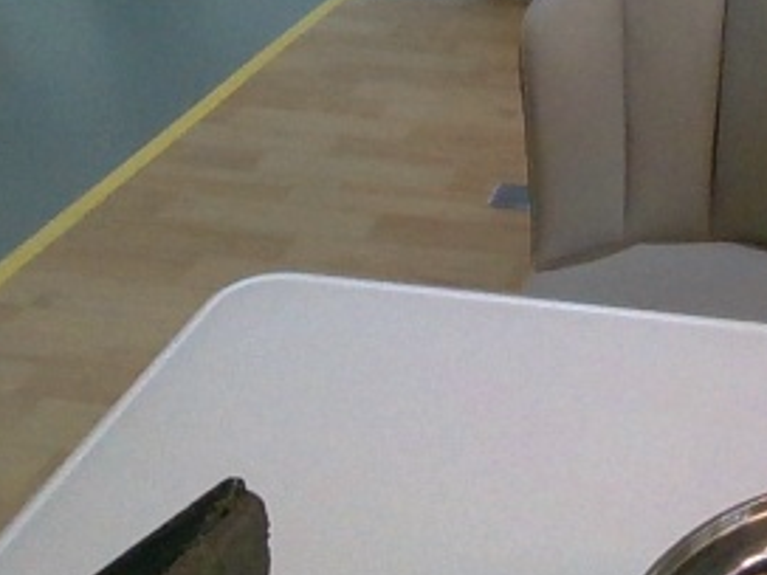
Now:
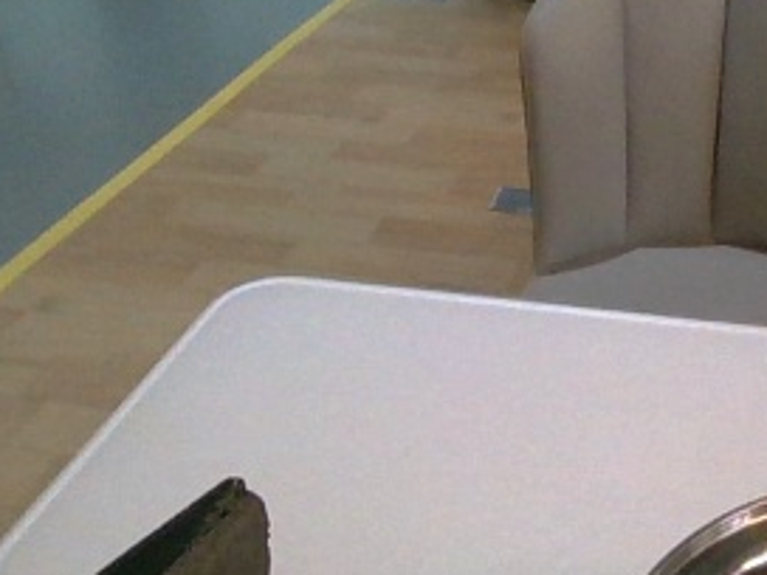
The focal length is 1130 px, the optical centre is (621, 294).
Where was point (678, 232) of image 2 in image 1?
[676, 229]
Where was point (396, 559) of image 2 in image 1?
[394, 556]
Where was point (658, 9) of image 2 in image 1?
[657, 5]
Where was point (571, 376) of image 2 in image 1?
[569, 372]
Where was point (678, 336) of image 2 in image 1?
[676, 333]
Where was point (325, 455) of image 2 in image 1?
[323, 451]
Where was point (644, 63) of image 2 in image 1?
[643, 59]
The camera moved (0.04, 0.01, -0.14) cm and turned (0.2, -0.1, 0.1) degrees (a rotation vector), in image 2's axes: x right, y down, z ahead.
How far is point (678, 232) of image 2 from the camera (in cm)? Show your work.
Same point in image 1: (676, 229)
Lens distortion: small
Corrected for the turn = (676, 229) rotated by (-0.2, 0.1, -0.1) degrees = (678, 233)
Shift in y = 233 - 232 = 1 px, too small to triangulate
Depth ≈ 151.4 cm
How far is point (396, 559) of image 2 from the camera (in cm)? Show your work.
Same point in image 1: (394, 556)
Lens distortion: small
Corrected for the turn = (394, 556) rotated by (-0.2, 0.1, -0.1) degrees = (396, 560)
Shift in y = 560 - 559 = 1 px, too small to triangulate
Depth ≈ 60.6 cm
